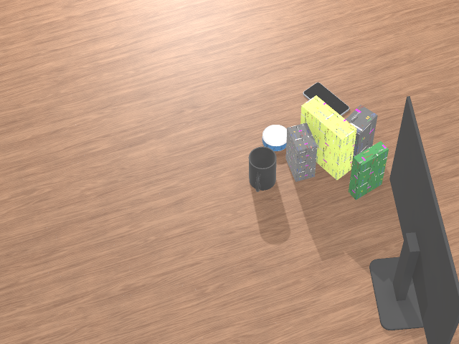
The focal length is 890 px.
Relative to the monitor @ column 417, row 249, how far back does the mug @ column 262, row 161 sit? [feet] 1.5
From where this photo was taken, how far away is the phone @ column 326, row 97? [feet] 9.4
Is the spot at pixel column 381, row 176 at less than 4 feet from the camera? No.
